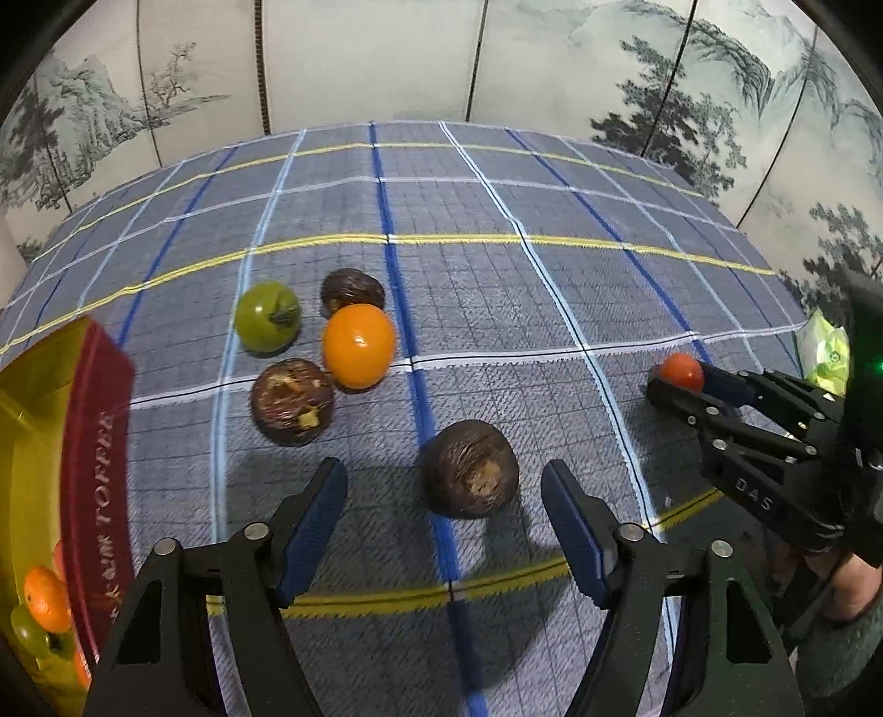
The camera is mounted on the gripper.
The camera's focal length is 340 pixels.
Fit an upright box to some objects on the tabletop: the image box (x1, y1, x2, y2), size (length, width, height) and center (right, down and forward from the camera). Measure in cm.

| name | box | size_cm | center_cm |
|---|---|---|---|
| dark brown round fruit | [420, 420, 519, 518] | [3.5, 3.5, 2.7] | [1.0, 4.6, 12.8] |
| dark brown round fruit | [251, 358, 334, 446] | [3.6, 3.1, 2.6] | [-6.4, 2.1, 13.7] |

